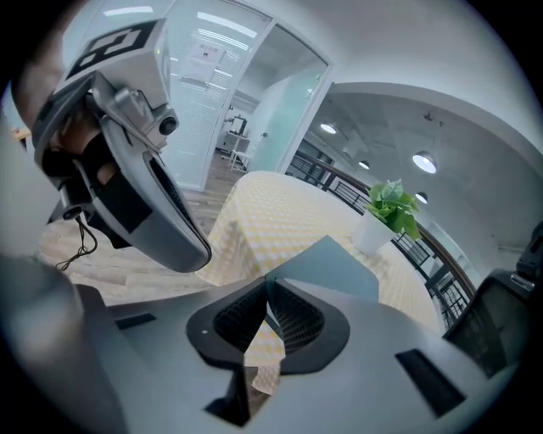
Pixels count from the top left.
Q: Give the depth of the spot at (243, 222) relative to the camera. In m, please.
A: The camera is 0.20 metres from the spot at (243, 222).
Q: Give the depth of the spot at (239, 236) relative to the camera. In m, please.
A: The camera is 0.19 metres from the spot at (239, 236).
Q: Give the depth of the spot at (261, 270) relative to the camera. In m, please.
A: The camera is 0.14 metres from the spot at (261, 270).
Q: Give the depth of the spot at (234, 134) relative to the camera. In m, please.
A: The camera is 3.07 metres from the spot at (234, 134).
Q: Give the depth of the spot at (160, 207) relative to the camera. In m, please.
A: The camera is 0.05 metres from the spot at (160, 207).
